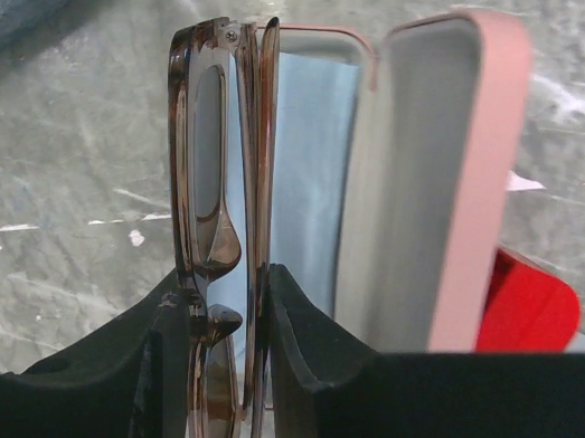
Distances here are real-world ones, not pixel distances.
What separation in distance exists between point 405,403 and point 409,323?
0.126 meters

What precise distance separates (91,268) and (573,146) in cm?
21.3

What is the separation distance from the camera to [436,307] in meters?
0.134

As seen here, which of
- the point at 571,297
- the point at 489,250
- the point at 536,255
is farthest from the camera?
the point at 536,255

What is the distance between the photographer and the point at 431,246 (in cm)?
14.0

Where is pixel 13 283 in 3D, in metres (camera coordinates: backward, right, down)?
(-0.206, -0.124, 0.029)

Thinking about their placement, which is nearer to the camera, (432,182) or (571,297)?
(432,182)

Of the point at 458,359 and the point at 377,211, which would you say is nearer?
the point at 458,359

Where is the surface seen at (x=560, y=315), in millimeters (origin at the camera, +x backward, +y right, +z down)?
(-199, 104, 38)

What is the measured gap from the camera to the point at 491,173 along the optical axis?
0.124 m

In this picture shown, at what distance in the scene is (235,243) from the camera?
12.3 centimetres

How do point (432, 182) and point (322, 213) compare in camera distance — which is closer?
point (432, 182)

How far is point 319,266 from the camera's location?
0.677 feet

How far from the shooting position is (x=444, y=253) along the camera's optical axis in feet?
0.427

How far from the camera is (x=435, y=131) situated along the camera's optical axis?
14.2 cm

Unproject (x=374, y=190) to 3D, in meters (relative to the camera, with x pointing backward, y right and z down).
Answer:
(-0.181, 0.029, -0.010)

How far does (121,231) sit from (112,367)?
142mm

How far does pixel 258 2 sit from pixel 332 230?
0.310ft

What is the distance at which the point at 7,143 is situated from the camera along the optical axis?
0.189 m

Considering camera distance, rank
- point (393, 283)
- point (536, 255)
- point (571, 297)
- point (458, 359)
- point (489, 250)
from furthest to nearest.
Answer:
point (536, 255), point (571, 297), point (393, 283), point (489, 250), point (458, 359)

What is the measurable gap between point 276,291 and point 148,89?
114mm

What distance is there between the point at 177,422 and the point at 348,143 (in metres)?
0.123

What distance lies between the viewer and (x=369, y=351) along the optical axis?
0.275ft
